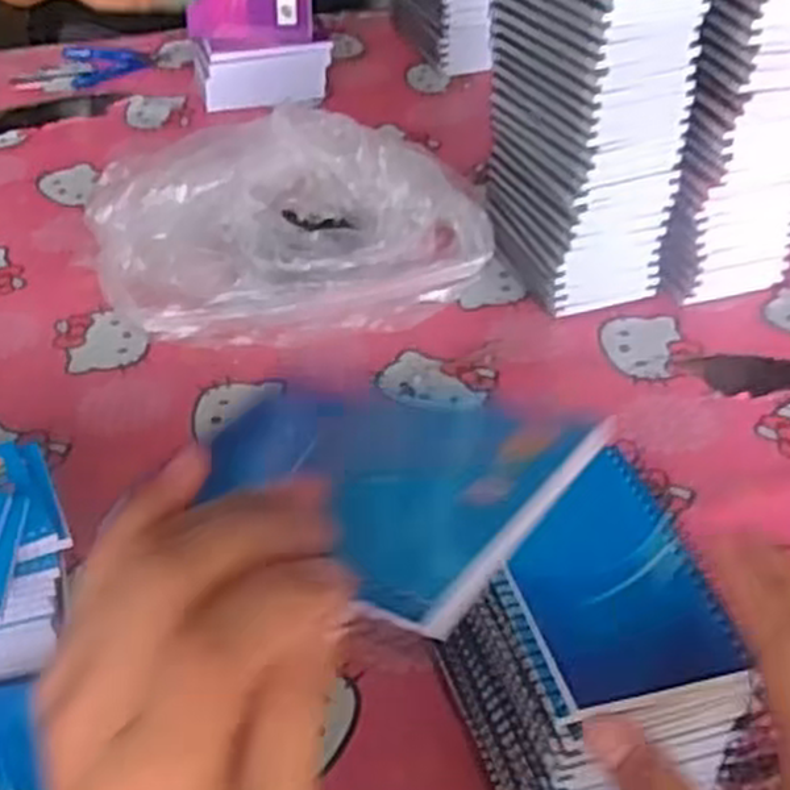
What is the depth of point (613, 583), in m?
0.443
